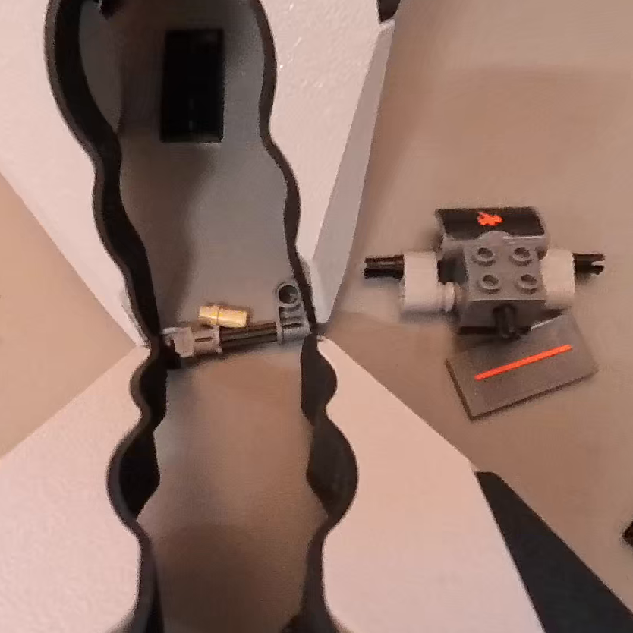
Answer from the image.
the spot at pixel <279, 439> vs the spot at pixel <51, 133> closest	spot at pixel <51, 133>
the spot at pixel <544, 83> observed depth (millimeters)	183
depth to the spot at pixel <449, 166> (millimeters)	174
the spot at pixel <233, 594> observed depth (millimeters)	138
